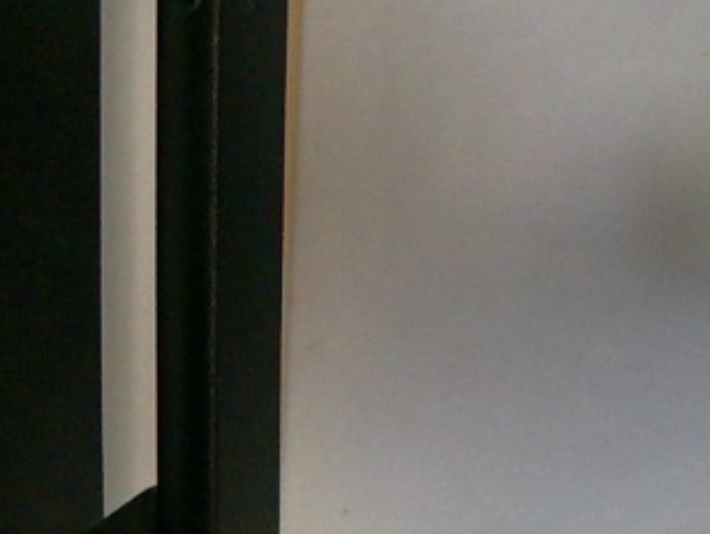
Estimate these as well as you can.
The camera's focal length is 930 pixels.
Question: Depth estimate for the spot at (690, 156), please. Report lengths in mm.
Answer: I'd say 222 millimetres.

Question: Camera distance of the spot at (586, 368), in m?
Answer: That's 0.234 metres.

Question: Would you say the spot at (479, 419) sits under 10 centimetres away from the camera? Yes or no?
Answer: no

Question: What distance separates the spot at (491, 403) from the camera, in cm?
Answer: About 24.6 centimetres.

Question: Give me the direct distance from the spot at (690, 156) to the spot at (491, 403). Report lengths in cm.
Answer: I'd say 8.2 centimetres.

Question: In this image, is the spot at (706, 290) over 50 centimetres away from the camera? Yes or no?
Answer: no

